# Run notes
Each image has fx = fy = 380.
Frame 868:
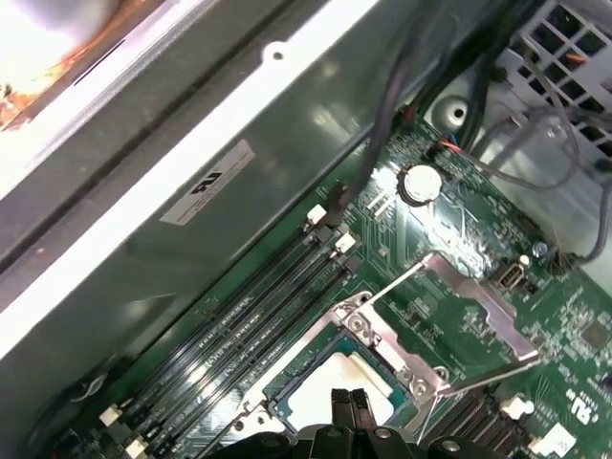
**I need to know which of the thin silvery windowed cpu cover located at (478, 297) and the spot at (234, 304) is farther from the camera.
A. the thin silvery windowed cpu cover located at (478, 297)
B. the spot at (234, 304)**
B

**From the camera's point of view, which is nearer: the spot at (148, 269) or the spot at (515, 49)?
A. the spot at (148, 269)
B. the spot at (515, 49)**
A

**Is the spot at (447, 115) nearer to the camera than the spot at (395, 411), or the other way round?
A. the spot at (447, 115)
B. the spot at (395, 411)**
B

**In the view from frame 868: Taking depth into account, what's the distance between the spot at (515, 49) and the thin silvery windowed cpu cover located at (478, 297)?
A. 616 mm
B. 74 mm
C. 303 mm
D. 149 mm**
D

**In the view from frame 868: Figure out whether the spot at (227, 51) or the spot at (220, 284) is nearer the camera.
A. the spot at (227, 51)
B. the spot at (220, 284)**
A

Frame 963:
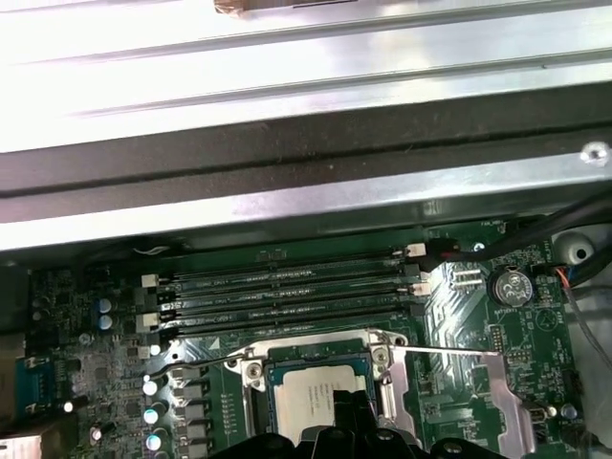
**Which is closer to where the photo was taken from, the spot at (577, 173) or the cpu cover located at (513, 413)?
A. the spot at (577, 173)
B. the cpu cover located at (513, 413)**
A

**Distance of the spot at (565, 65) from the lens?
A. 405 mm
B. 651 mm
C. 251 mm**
C

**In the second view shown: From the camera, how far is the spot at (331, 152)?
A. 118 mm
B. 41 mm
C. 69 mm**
C

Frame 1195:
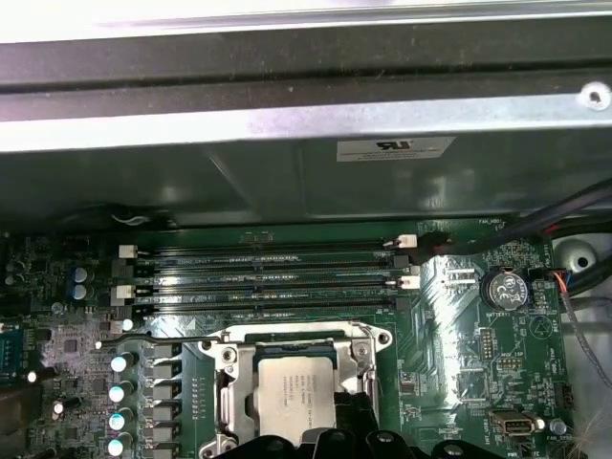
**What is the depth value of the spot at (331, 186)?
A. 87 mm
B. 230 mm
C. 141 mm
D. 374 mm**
C

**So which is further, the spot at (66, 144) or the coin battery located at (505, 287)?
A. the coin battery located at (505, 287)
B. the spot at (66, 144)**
A

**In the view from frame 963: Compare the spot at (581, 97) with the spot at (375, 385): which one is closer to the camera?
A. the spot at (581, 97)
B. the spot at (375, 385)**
A

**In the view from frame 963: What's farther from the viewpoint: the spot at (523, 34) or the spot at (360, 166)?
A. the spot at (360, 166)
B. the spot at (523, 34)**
B

